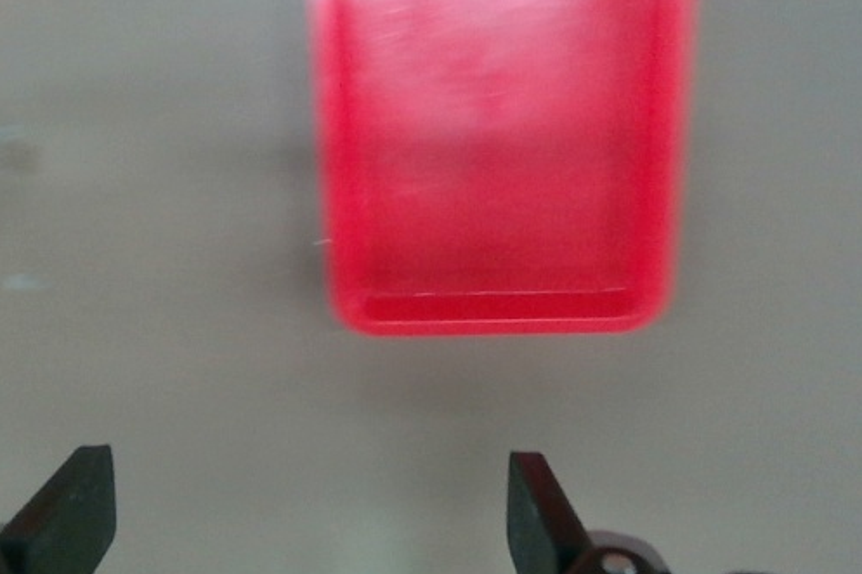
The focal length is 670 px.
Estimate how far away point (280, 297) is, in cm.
57.8
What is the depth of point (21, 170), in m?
0.562
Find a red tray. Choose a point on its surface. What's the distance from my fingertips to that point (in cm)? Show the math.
Where the fingertips would meet: at (317, 465), depth: about 16.4 cm
Red tray: at (502, 26), depth: about 50.1 cm
Ahead = object depth - fingertip depth = 50.1 - 16.4 = 33.7 cm
Right of the fingertips: about 11.6 cm
Down from the fingertips: about -20.5 cm
Total distance = sqrt(ahead^2 + right^2 + down^2) = sqrt(33.7^2 + 11.6^2 + (-20.5)^2) = 41.1 cm
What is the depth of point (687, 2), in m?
0.464
